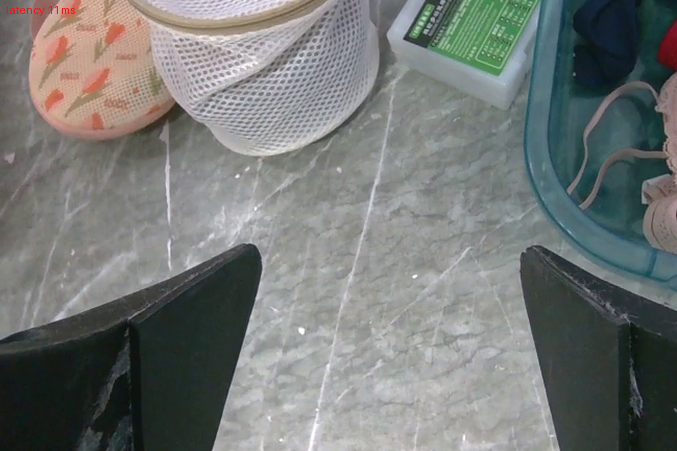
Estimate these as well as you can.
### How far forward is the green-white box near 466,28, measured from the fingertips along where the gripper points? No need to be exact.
About 230 millimeters along the axis.

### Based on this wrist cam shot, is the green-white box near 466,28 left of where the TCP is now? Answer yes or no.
no

